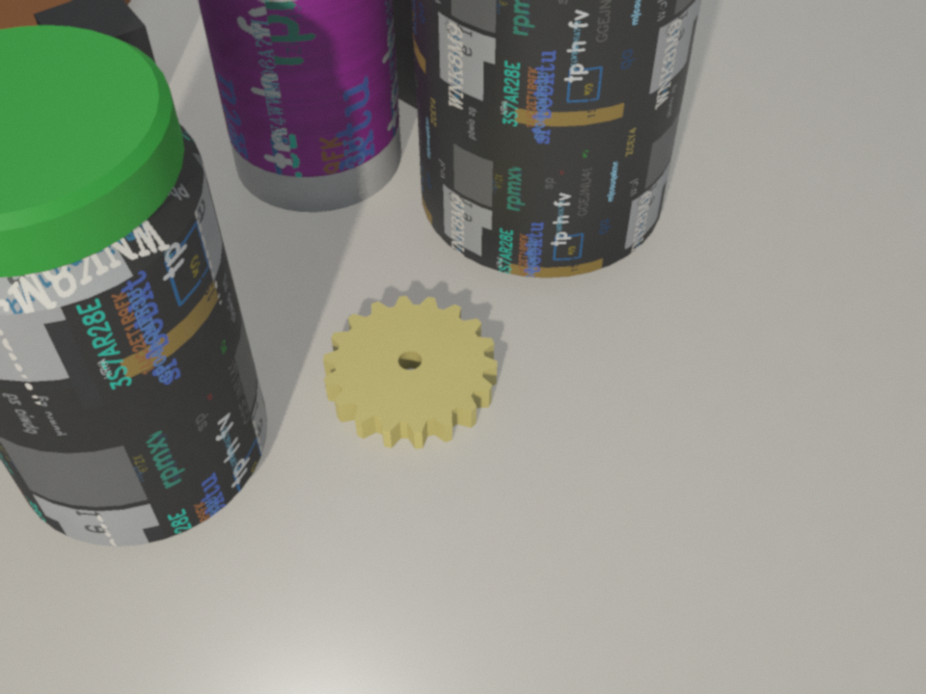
closer to camera: the spot at pixel column 407, row 23 or the spot at pixel column 464, row 416?
A. the spot at pixel column 407, row 23
B. the spot at pixel column 464, row 416
Answer: B. the spot at pixel column 464, row 416
Please determine how far apart the spot at pixel column 153, row 183 and the spot at pixel column 464, row 416 are.
A. 0.22 meters
B. 0.12 meters
Answer: B. 0.12 meters
The gear near column 420, row 392 and the spot at pixel column 101, row 19: distance?
A. 0.18 meters
B. 0.32 meters
C. 0.56 meters
D. 0.99 meters
Answer: A. 0.18 meters
depth from camera for the gear near column 420, row 392
A. 0.29 meters
B. 0.14 meters
C. 0.59 meters
Answer: A. 0.29 meters
Depth of the spot at pixel column 53, row 442 from the viewer?
A. 0.23 meters
B. 0.44 meters
Answer: A. 0.23 meters
Depth reading at the spot at pixel column 153, row 183?
A. 0.42 meters
B. 0.20 meters
Answer: B. 0.20 meters
